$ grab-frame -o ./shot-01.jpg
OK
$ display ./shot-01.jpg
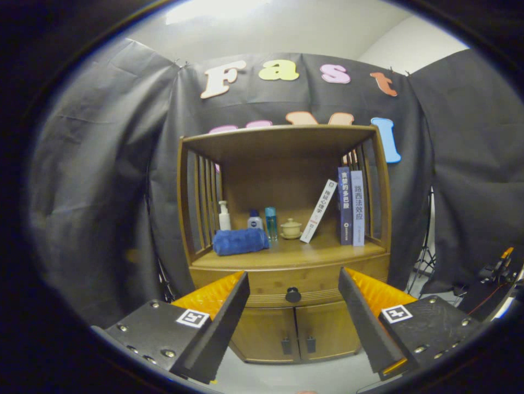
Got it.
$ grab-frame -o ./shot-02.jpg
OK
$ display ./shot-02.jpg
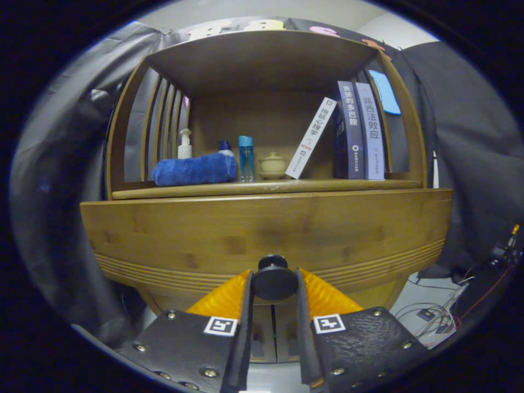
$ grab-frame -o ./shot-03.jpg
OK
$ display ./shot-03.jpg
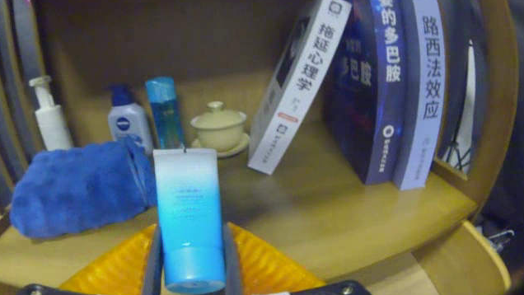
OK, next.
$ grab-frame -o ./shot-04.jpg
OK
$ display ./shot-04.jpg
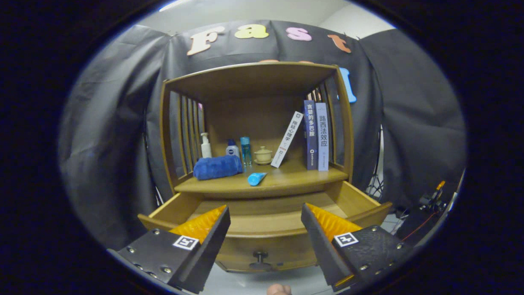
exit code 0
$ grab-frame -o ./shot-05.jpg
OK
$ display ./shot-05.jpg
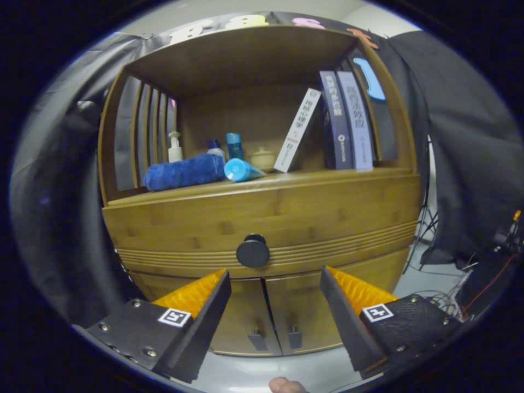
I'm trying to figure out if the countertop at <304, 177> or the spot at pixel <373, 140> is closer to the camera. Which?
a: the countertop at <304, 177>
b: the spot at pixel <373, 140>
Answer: a
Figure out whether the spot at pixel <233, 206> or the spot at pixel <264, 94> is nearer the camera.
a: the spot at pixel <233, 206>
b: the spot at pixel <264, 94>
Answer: a
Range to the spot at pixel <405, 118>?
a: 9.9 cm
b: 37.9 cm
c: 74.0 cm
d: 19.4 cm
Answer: d
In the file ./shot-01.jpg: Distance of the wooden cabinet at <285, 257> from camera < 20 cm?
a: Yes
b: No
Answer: b
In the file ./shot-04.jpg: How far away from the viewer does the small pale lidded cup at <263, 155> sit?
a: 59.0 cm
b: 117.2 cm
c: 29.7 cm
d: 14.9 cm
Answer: a
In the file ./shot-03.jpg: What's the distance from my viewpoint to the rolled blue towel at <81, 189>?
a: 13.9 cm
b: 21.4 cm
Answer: b
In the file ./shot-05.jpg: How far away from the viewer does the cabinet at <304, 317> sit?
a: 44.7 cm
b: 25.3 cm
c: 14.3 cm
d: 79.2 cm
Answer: b
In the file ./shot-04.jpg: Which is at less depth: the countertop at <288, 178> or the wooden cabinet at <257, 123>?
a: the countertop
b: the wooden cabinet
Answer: a
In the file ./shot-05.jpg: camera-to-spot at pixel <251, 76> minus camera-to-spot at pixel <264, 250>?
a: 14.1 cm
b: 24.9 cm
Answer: b
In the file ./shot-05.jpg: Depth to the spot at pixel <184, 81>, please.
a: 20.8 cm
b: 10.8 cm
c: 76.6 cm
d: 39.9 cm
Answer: d
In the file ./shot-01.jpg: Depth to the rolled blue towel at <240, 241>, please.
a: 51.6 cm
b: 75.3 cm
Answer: a
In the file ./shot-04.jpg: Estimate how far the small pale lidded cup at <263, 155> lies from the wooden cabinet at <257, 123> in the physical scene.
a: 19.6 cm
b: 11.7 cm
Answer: a
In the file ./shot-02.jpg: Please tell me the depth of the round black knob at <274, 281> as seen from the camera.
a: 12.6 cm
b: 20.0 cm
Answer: a
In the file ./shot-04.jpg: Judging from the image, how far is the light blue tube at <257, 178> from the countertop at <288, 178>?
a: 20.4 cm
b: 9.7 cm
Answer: b
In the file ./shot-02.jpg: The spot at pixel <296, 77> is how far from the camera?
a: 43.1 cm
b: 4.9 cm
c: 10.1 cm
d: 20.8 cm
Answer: a
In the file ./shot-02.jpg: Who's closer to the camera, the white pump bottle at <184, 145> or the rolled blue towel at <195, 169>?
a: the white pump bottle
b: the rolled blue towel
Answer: b
